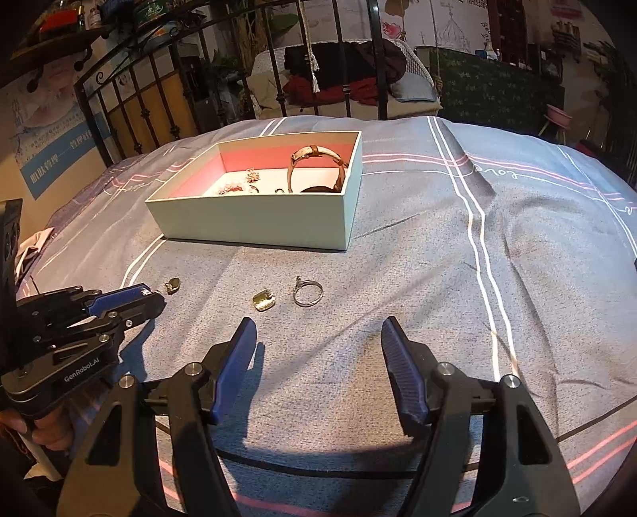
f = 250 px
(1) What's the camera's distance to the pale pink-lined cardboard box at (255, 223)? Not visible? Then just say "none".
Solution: The depth is 18.4cm.
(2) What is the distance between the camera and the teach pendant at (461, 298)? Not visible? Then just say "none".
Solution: none
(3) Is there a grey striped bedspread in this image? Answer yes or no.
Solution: yes
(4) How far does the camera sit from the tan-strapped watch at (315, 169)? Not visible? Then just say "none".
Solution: Around 29.1cm.
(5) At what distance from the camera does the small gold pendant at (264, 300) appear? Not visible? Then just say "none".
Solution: Roughly 15.6cm from the viewpoint.
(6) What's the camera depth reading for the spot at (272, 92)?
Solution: The spot at (272, 92) sits about 122.8cm away.
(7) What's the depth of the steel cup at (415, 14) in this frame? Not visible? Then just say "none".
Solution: none
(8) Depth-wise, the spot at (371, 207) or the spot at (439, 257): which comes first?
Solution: The spot at (439, 257) is closer to the camera.
